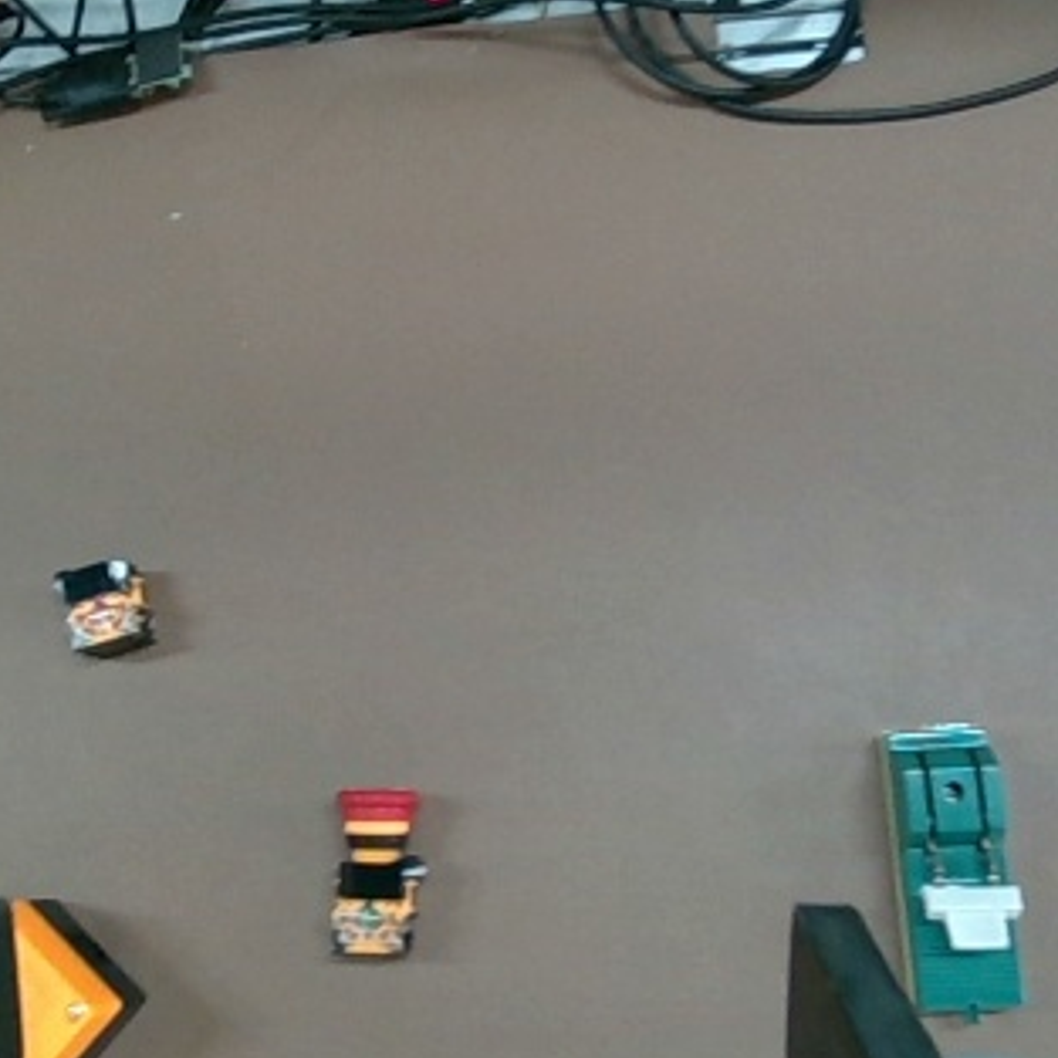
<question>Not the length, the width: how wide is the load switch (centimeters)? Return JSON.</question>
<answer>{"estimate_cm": 5.1}</answer>
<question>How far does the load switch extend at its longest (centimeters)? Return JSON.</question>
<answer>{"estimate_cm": 12.4}</answer>
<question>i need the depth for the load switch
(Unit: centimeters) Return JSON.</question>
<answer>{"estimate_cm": 56.1}</answer>
